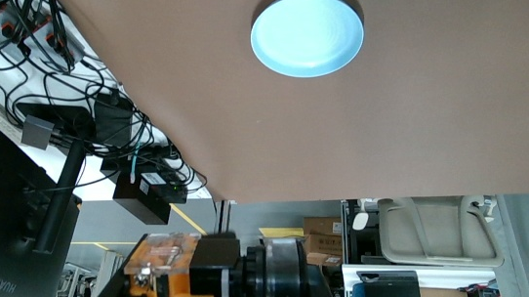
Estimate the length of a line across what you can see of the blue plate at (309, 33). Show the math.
Physical span ≈ 18.6 cm
Edge pixels: (251, 34), (363, 34)
Span in the image = 363 − 251 = 112 px
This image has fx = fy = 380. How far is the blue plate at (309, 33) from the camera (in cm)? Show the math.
Depth = focal length × physical span ÷ span in the image = 380 × 18.6 ÷ 112 = 63.1 cm
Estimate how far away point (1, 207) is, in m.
0.801
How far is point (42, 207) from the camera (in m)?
0.928
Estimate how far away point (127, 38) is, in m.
0.691
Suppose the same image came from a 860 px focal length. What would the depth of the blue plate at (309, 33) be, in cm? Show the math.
Depth = focal length × physical span ÷ span in the image = 860 × 18.6 ÷ 112 = 142.8 cm
